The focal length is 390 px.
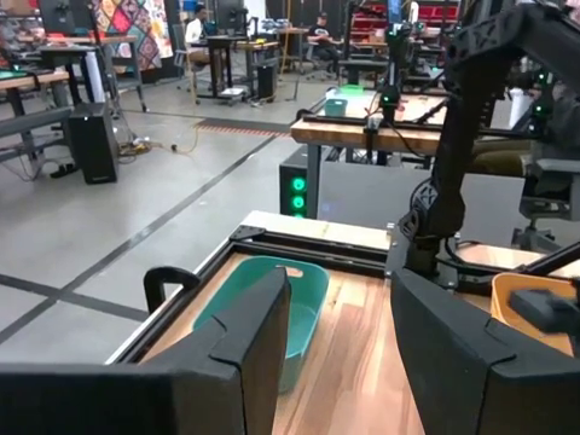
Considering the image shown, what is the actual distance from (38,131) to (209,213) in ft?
7.49

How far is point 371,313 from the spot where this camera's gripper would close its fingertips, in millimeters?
555

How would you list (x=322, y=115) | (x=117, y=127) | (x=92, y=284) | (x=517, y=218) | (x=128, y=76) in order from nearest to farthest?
(x=517, y=218), (x=322, y=115), (x=92, y=284), (x=117, y=127), (x=128, y=76)

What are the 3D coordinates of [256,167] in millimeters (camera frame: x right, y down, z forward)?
(-319, -490, 3855)

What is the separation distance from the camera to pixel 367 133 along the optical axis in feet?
5.53

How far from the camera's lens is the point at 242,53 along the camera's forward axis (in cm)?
640.8

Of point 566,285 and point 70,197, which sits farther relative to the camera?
point 70,197

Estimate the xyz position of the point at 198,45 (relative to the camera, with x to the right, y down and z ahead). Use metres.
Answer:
(-1.332, -2.531, 5.819)

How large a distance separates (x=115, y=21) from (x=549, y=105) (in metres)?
5.50

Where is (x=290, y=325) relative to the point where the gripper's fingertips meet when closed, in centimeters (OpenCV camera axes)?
(-1.4, 14.7, 49.5)

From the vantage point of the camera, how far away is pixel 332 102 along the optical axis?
80.46 inches

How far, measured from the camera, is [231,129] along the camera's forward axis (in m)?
5.06

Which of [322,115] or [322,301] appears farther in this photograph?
[322,115]

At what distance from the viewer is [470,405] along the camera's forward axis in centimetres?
6.3

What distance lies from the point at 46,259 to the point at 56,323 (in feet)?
2.25

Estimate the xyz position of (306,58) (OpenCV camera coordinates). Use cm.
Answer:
(26.4, -250.6, 617.3)

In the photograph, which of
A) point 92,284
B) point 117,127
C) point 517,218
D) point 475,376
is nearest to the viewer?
point 475,376

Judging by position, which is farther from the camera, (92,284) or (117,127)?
(117,127)

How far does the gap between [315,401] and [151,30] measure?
245.25 inches

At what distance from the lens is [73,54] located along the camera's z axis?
3.74 m

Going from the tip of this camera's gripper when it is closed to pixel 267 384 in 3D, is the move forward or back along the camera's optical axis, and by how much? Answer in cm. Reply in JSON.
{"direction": "back", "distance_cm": 3.3}

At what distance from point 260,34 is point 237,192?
141.98 inches

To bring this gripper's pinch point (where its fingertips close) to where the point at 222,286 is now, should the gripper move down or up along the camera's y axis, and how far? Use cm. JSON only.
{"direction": "down", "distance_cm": 8.2}

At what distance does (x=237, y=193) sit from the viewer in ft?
10.77

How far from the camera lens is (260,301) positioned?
8.2cm

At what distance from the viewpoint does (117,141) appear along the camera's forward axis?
4.29 metres

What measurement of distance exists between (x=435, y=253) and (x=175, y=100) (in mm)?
6290
